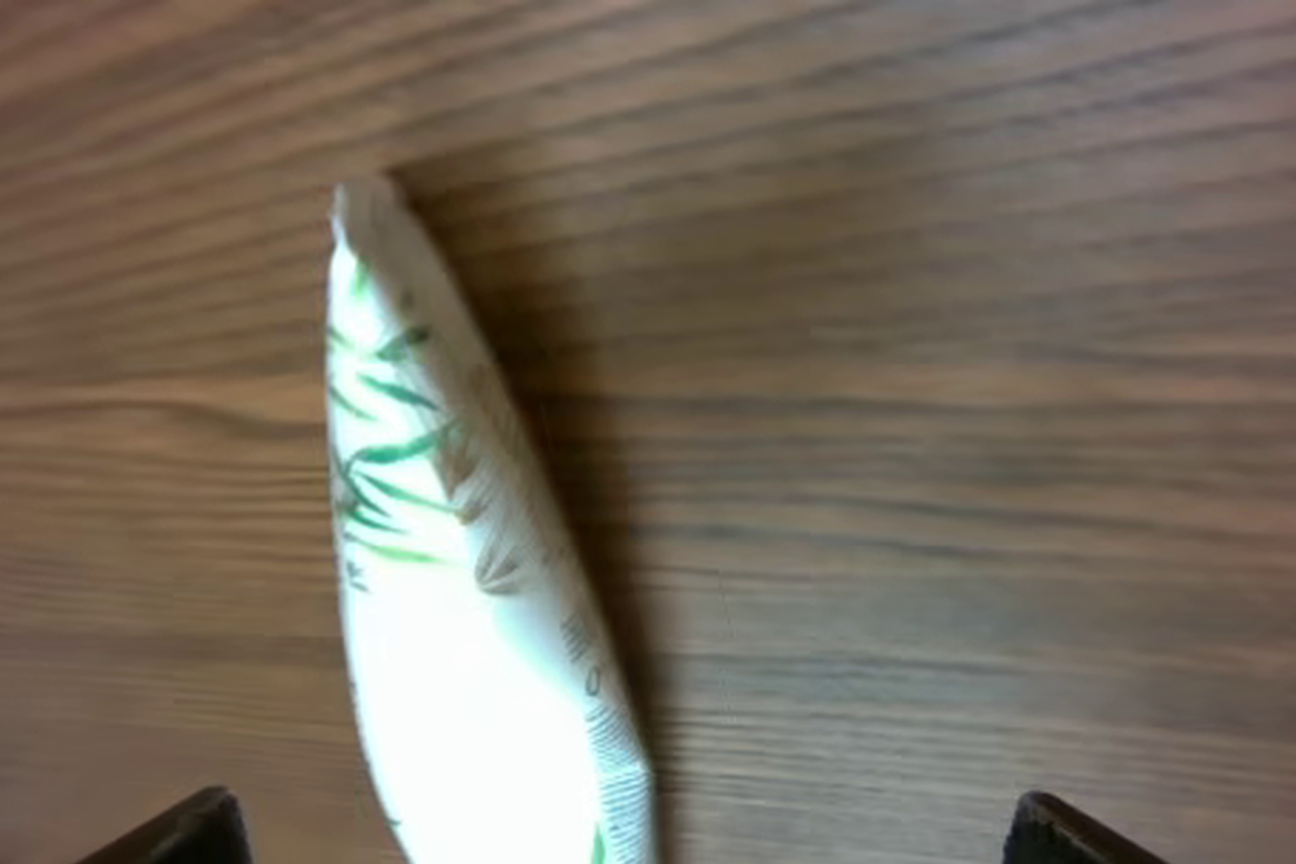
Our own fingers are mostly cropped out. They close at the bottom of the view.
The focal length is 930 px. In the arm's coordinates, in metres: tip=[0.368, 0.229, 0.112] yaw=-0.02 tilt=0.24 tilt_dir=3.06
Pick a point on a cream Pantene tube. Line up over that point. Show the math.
Cream Pantene tube: pixel (510, 771)
Spot straight below the gripper: (753, 452)
Error right in the picture ≈ -0.039 m
Error up in the picture ≈ -0.052 m
Picture right, in the arm's axes = (cos(yaw), sin(yaw)) = (cos(-0.02), sin(-0.02)) = (1.000, -0.020)
Picture up, in the arm's axes = (-sin(yaw), cos(yaw)) = (0.020, 1.000)
Move = error right × picture right + error up × picture up = -0.039 × (1.000, -0.020) + (-0.052) × (0.020, 1.000) = (-0.040, -0.051) m
New position = tip + move = (0.368, 0.229) + (-0.040, -0.051) = (0.328, 0.178) m
Distance to move = √((-0.040)² + (-0.051)²) = 0.065 m
Lined up before moving (within 0.02 m)? 0.065 ≥ 0.02, so no
